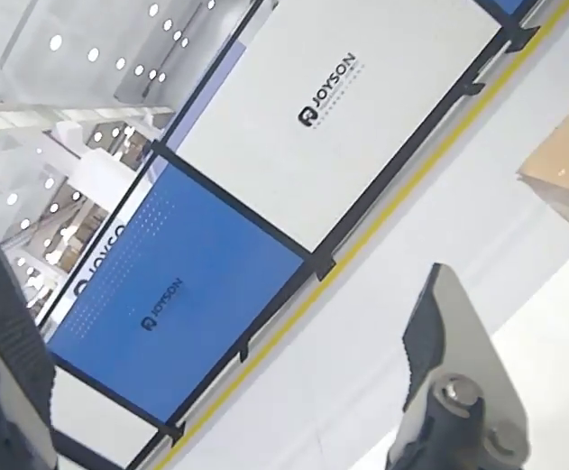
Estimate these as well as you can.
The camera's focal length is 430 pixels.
- what depth is the surface at (x=128, y=26) at
No need to be exact. Answer in a sentence.
- Seen from the camera, the surface at (x=128, y=26) lies at a depth of 12.3 m.
- How far is the surface at (x=74, y=368) located from the surface at (x=128, y=26)? No need to be exact. Answer in a sentence.
- Going straight from the surface at (x=74, y=368) to the surface at (x=128, y=26) covers 12.5 m.
- Report the depth value at the surface at (x=49, y=101). No need to be exact. Answer in a sentence.
- From the lens, the surface at (x=49, y=101) is about 11.8 m away.
- which of the surface at (x=309, y=43) and the surface at (x=74, y=368) does the camera see from farther away
Answer in a sentence.
- Given the surface at (x=309, y=43) and the surface at (x=74, y=368), the farther one from the lens is the surface at (x=74, y=368).
- Estimate the distance from the camera to the surface at (x=52, y=321). No need to be exact. Answer in a sentence.
- Looking through the camera, the surface at (x=52, y=321) is about 2.3 m away.
- i need the depth for the surface at (x=191, y=383)
No need to be exact. Answer in a sentence.
- The distance from the camera to the surface at (x=191, y=383) is 2.6 m.
- Need depth of the surface at (x=174, y=406) from the camera. No need to be exact. Tell me briefly.
- The scene depth at the surface at (x=174, y=406) is 2.6 m.
